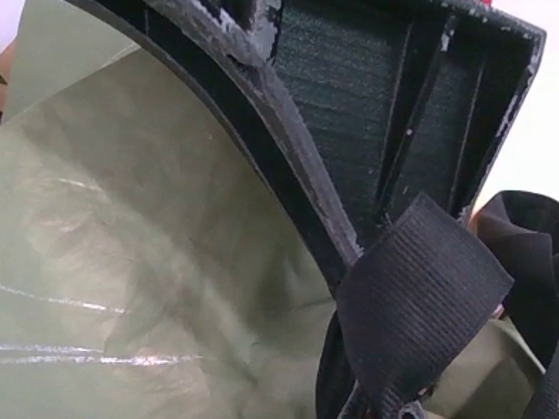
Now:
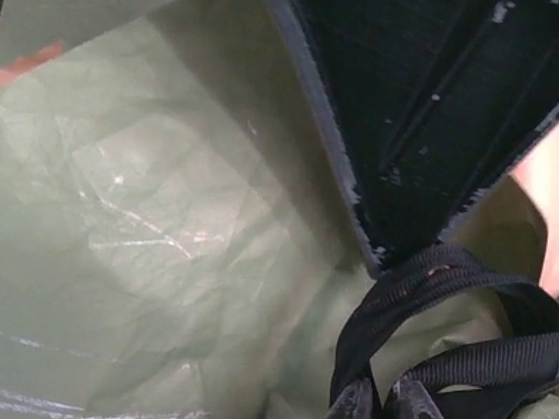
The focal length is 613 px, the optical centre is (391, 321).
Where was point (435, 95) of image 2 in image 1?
moved
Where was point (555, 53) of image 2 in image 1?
moved
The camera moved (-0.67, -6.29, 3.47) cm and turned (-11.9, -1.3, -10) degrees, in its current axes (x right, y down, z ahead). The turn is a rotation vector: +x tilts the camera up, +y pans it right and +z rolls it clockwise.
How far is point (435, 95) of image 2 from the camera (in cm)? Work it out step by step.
Same point in image 1: it moved, so can't triangulate
Depth ≈ 11.1 cm
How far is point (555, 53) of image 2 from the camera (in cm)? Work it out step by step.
Same point in image 1: it moved, so can't triangulate
Depth ≈ 10.2 cm
